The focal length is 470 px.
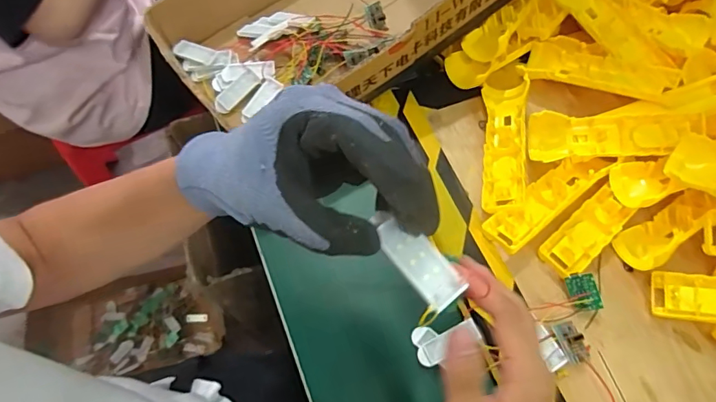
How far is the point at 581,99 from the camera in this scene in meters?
0.52

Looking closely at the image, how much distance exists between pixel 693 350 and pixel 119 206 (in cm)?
48.6

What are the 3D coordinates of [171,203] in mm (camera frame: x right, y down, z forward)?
(-120, 2, 313)

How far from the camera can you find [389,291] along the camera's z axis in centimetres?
44.0

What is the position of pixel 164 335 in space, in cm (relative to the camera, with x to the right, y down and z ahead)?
(-45.7, 32.2, 114.8)

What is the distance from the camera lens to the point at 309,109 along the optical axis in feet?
0.71

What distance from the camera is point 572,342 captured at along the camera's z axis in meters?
0.39

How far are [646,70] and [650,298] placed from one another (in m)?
0.23

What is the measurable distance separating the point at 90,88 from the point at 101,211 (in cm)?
49.5

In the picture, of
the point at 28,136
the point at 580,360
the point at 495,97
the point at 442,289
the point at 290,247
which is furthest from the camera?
the point at 28,136

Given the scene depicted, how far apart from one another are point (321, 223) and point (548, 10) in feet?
1.50

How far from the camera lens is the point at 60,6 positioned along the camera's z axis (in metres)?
0.56

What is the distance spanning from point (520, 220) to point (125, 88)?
0.66 m

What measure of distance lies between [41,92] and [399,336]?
26.10 inches

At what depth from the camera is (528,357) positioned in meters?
0.26

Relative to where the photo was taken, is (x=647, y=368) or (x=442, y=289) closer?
(x=442, y=289)

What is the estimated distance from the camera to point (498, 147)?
48.4 centimetres

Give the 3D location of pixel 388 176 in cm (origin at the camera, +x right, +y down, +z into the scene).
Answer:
(1.3, -1.0, 19.4)

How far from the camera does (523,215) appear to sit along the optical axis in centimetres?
44.3

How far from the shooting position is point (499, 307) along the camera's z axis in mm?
267

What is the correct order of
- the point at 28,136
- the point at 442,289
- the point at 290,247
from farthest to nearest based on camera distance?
1. the point at 28,136
2. the point at 290,247
3. the point at 442,289

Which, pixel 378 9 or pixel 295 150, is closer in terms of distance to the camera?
pixel 295 150
